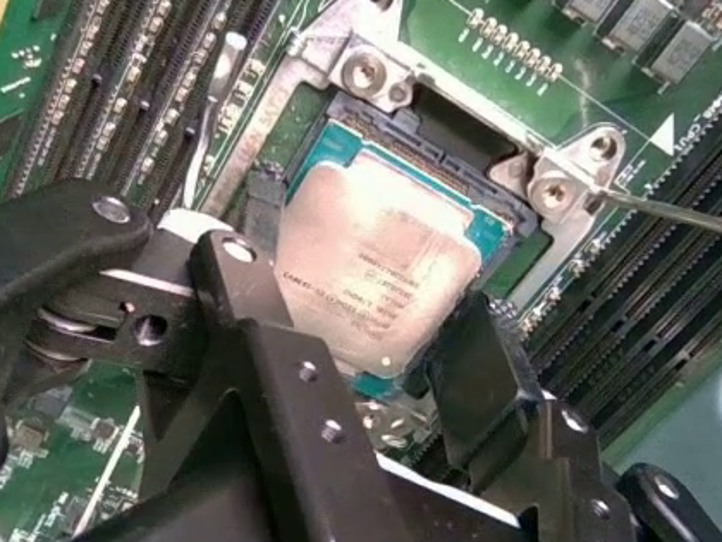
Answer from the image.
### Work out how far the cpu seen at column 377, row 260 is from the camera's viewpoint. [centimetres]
14.2cm

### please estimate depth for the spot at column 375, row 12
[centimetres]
13.4cm

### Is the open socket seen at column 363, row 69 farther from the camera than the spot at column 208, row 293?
yep

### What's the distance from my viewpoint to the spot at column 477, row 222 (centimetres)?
14.7cm

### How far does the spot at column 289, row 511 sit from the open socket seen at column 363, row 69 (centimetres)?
9.2cm

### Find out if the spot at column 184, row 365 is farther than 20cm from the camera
nope

